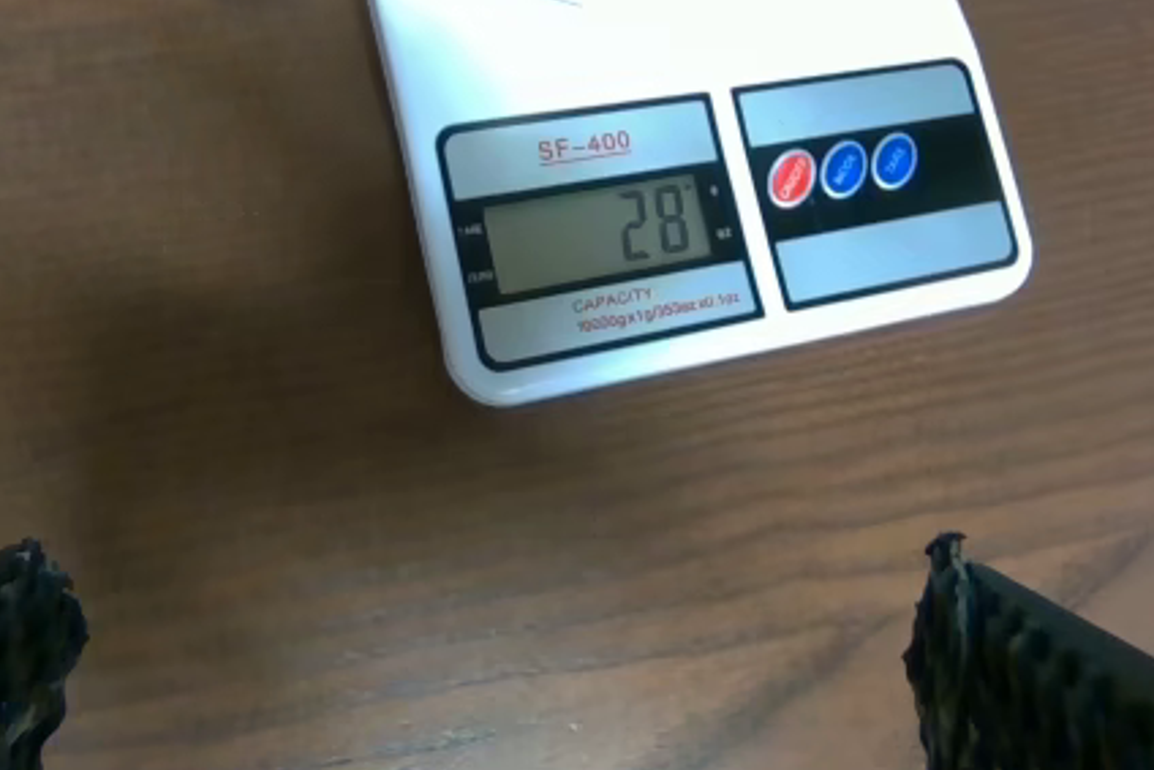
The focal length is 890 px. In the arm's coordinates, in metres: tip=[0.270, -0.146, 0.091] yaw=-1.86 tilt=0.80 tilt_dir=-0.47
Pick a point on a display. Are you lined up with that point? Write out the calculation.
Display: pixel (619, 229)
Spot straight below the gripper: (413, 606)
Offset right in the image ≈ 0.042 m
Offset up in the image ≈ 0.081 m
Image right, in the arm's axes = (cos(yaw), sin(yaw)) = (cos(-1.86), sin(-1.86)) = (-0.285, -0.958)
Image up, in the arm's axes = (-sin(yaw), cos(yaw)) = (0.958, -0.285)
Move = offset right * image right + offset up * image up = 0.042 * (-0.285, -0.958) + 0.081 * (0.958, -0.285) = (0.066, -0.063) m
Target = tip + move = (0.270, -0.146) + (0.066, -0.063) = (0.336, -0.209) m
Distance to move = sqrt(0.066^2 + (-0.063)^2) = 0.091 m
Lined up (within 0.02 m)? 0.091 >= 0.02, so no
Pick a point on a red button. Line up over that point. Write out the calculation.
Red button: pixel (796, 167)
Spot straight below the gripper: (413, 606)
Offset right in the image ≈ 0.086 m
Offset up in the image ≈ 0.101 m
Image right, in the arm's axes = (cos(yaw), sin(yaw)) = (cos(-1.86), sin(-1.86)) = (-0.285, -0.958)
Image up, in the arm's axes = (-sin(yaw), cos(yaw)) = (0.958, -0.285)
Move = offset right * image right + offset up * image up = 0.086 * (-0.285, -0.958) + 0.101 * (0.958, -0.285) = (0.072, -0.111) m
Target = tip + move = (0.270, -0.146) + (0.072, -0.111) = (0.342, -0.257) m
Distance to move = sqrt(0.072^2 + (-0.111)^2) = 0.132 m
Already lined up (within 0.02 m)? 0.132 >= 0.02, so no
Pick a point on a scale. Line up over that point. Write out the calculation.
Scale: pixel (709, 172)
Spot straight below the gripper: (413, 606)
Offset right in the image ≈ 0.063 m
Offset up in the image ≈ 0.097 m
Image right, in the arm's axes = (cos(yaw), sin(yaw)) = (cos(-1.86), sin(-1.86)) = (-0.285, -0.958)
Image up, in the arm's axes = (-sin(yaw), cos(yaw)) = (0.958, -0.285)
Move = offset right * image right + offset up * image up = 0.063 * (-0.285, -0.958) + 0.097 * (0.958, -0.285) = (0.075, -0.088) m
Target = tip + move = (0.270, -0.146) + (0.075, -0.088) = (0.345, -0.234) m
Distance to move = sqrt(0.075^2 + (-0.088)^2) = 0.116 m
Already lined up (within 0.02 m)? 0.116 >= 0.02, so no
